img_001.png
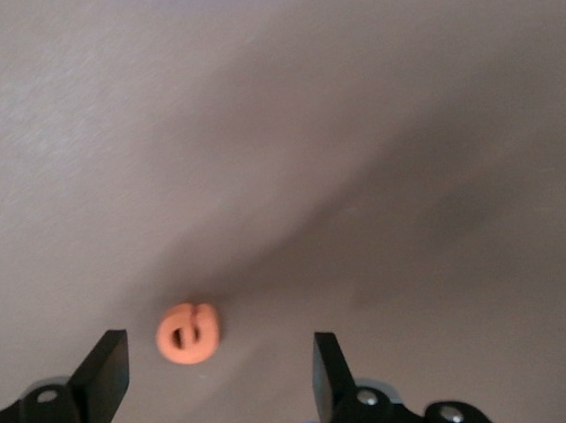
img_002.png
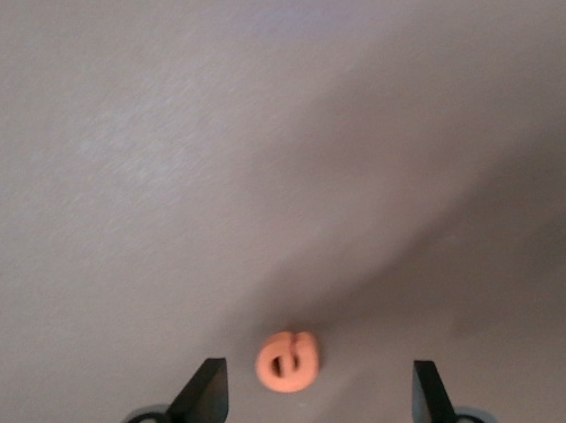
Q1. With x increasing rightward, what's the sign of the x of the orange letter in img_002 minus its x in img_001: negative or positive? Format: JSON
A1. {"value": "positive"}

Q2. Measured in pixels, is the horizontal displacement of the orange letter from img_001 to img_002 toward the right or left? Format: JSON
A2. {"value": "right"}

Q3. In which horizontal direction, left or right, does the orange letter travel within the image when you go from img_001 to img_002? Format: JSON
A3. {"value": "right"}

